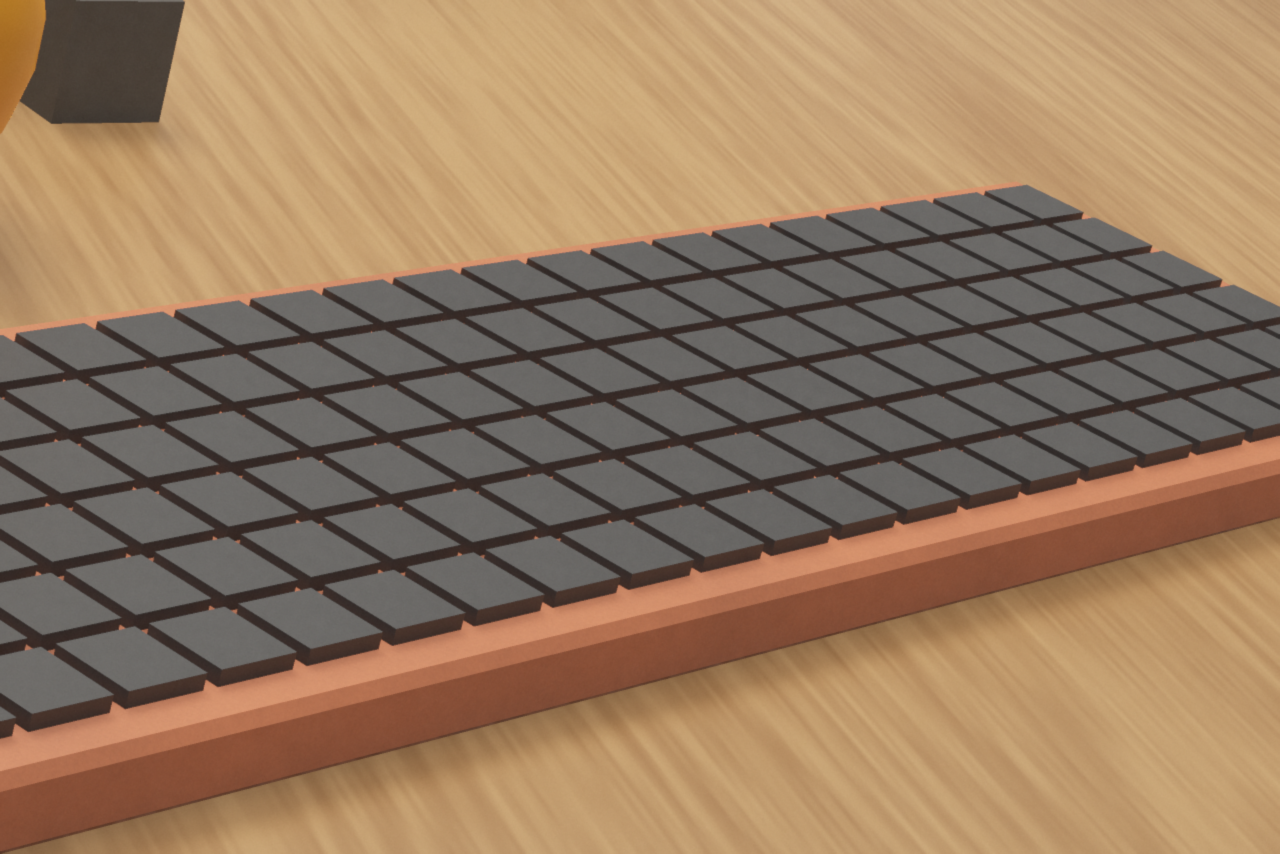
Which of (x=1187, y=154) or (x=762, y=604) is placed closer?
(x=762, y=604)

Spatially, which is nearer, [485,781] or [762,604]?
[485,781]

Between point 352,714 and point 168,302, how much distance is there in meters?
0.189

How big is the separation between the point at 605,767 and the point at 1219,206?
0.415 m

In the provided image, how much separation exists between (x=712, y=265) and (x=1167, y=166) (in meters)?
0.240

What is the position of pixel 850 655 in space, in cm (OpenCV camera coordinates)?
(3.6, 3.9, 78.2)

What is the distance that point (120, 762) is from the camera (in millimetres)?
650

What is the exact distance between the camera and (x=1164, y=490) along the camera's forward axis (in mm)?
857

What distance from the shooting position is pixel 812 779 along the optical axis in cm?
73.1

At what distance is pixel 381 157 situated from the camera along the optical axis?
0.970 m

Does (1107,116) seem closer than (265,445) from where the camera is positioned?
No

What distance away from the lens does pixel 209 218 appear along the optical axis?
2.979 feet

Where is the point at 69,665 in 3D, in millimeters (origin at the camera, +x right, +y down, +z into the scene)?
(-84, 35, 668)

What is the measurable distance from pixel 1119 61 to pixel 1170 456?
1.112 ft

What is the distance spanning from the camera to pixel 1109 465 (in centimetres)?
85.3

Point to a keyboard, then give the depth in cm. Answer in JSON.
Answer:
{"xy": [581, 478], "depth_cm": 78.0}

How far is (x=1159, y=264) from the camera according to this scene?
3.204 ft

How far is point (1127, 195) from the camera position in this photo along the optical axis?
108.0cm
